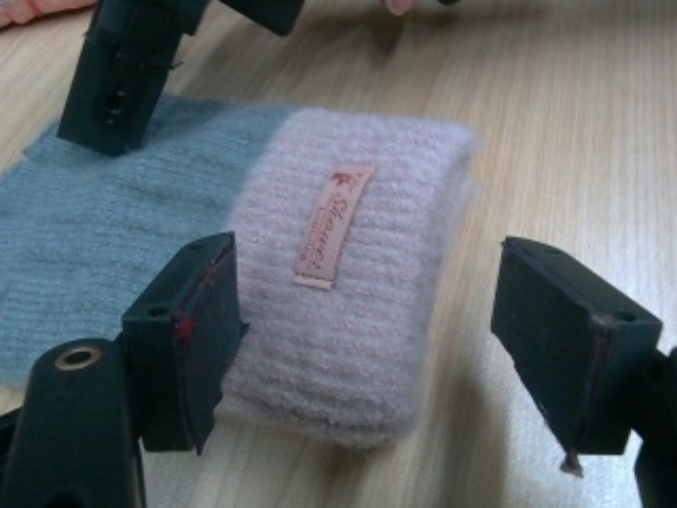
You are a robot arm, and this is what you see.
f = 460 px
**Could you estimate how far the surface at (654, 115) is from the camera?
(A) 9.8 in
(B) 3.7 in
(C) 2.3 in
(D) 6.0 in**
D

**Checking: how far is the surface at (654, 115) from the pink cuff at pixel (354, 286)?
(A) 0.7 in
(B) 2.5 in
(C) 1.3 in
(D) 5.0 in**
D

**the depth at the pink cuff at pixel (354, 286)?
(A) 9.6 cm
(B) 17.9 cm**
A

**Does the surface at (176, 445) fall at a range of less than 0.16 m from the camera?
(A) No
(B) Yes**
B

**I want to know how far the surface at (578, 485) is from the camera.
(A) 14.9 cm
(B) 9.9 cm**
B

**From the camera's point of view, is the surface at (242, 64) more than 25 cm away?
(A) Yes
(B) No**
B

